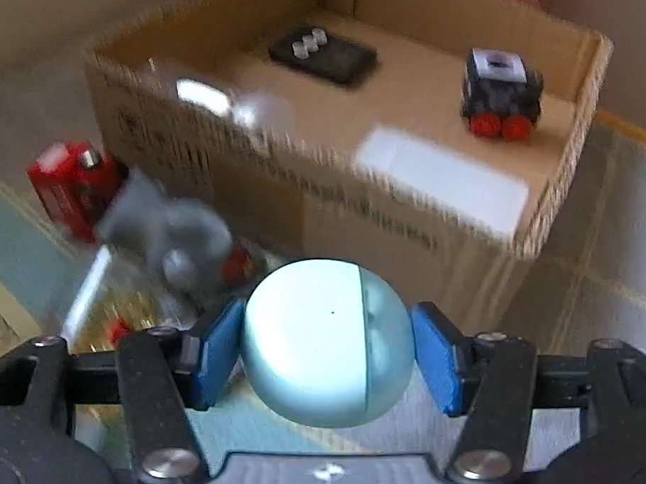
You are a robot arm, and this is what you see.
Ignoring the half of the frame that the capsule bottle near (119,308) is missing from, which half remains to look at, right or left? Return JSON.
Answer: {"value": "left"}
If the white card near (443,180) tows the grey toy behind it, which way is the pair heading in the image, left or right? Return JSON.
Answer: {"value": "right"}
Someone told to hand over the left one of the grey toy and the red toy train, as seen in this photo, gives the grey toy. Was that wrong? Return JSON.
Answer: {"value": "yes"}
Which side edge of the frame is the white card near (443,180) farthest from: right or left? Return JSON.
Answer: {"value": "left"}
